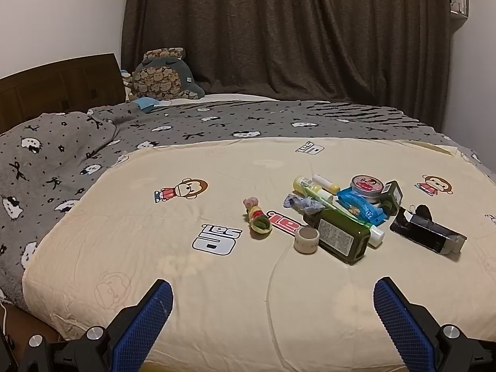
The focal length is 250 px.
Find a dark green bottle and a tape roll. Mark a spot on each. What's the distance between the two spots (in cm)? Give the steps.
Dark green bottle: pixel (340, 236), depth ≈ 32.1 cm
Tape roll: pixel (306, 240), depth ≈ 33.2 cm
Offset in the image plane ≈ 4.5 cm
Depth offset = 33.2 − 32.1 = 1.1 cm
Total distance = √(offset in the image plane² + depth offset²) = √(4.5² + 1.1²) = 4.6 cm
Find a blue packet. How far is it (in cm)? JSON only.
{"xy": [360, 206], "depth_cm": 40.5}
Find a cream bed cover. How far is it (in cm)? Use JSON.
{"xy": [235, 313], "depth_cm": 26.5}
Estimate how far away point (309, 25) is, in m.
1.274
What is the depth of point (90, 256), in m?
0.322
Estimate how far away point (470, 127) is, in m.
1.355
